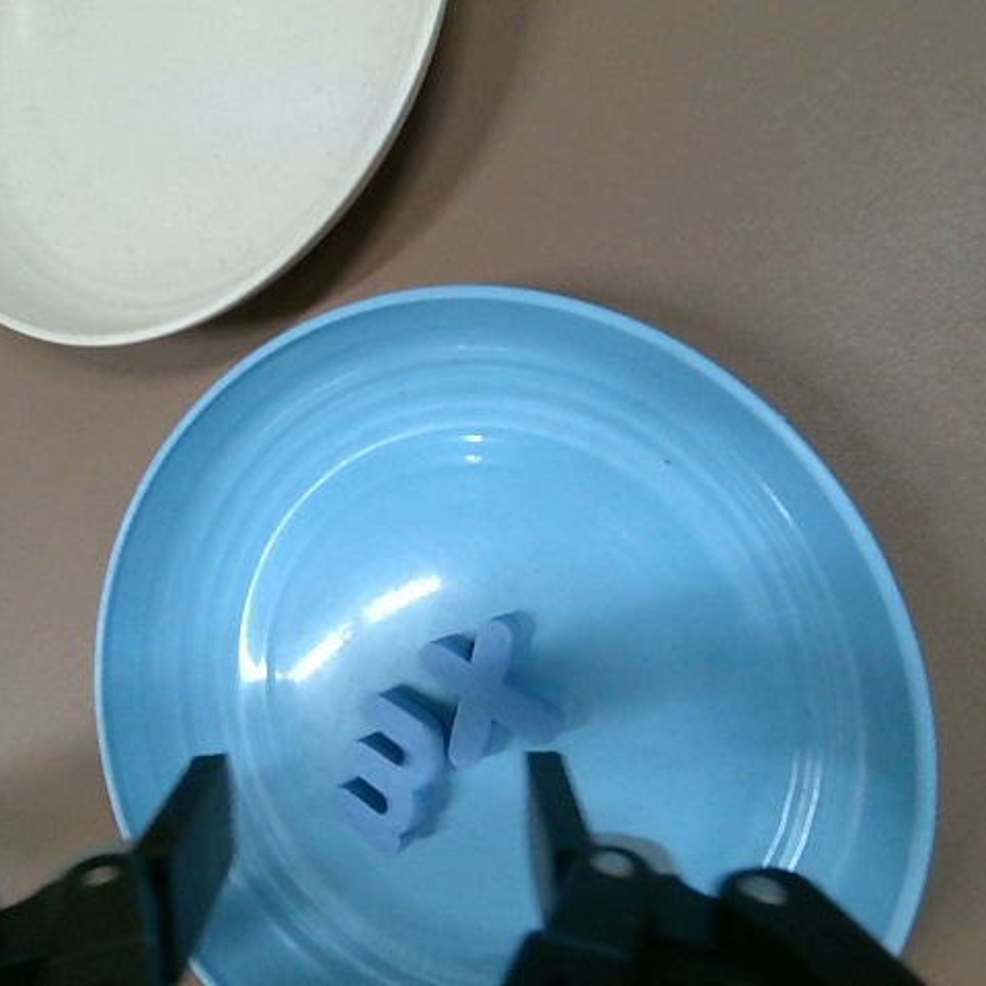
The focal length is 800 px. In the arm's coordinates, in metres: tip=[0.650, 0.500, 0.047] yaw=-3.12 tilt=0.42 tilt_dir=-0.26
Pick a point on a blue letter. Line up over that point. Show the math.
Blue letter: at (395, 771)
Spot straight below the gripper: (436, 740)
Offset right in the picture ≈ -0.011 m
Offset up in the picture ≈ -0.009 m
Picture right, in the arm's axes = (cos(yaw), sin(yaw)) = (cos(-3.12), sin(-3.12)) = (-1.000, -0.022)
Picture up, in the arm's axes = (-sin(yaw), cos(yaw)) = (0.022, -1.000)
Move = offset right × picture right + offset up × picture up = -0.011 × (-1.000, -0.022) + (-0.009) × (0.022, -1.000) = (0.011, 0.009) m
Target = tip + move = (0.650, 0.500) + (0.011, 0.009) = (0.661, 0.509) m
Distance to move = √(0.011² + 0.009²) = 0.014 m
Already lined up (within 0.02 m)? 0.014 < 0.02, so yes
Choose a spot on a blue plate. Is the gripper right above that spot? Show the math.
Blue plate: at (674, 514)
Spot straight below the gripper: (436, 740)
Offset right in the picture ≈ 0.056 m
Offset up in the picture ≈ 0.055 m
Picture right, in the arm's axes = (cos(yaw), sin(yaw)) = (cos(-3.12), sin(-3.12)) = (-1.000, -0.022)
Picture up, in the arm's axes = (-sin(yaw), cos(yaw)) = (0.022, -1.000)
Move = offset right × picture right + offset up × picture up = 0.056 × (-1.000, -0.022) + 0.055 × (0.022, -1.000) = (-0.055, -0.056) m
Target = tip + move = (0.650, 0.500) + (-0.055, -0.056) = (0.595, 0.444) m
Distance to move = √((-0.055)² + (-0.056)²) = 0.078 m
Lined up (within 0.02 m)? 0.078 ≥ 0.02, so no
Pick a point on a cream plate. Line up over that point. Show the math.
Cream plate: at (138, 146)
Spot straight below the gripper: (436, 740)
Offset right in the picture ≈ -0.092 m
Offset up in the picture ≈ 0.163 m
Picture right, in the arm's axes = (cos(yaw), sin(yaw)) = (cos(-3.12), sin(-3.12)) = (-1.000, -0.022)
Picture up, in the arm's axes = (-sin(yaw), cos(yaw)) = (0.022, -1.000)
Move = offset right × picture right + offset up × picture up = -0.092 × (-1.000, -0.022) + 0.163 × (0.022, -1.000) = (0.096, -0.161) m
Target = tip + move = (0.650, 0.500) + (0.096, -0.161) = (0.746, 0.339) m
Distance to move = √(0.096² + (-0.161)²) = 0.187 m
Already lined up (within 0.02 m)? 0.187 ≥ 0.02, so no
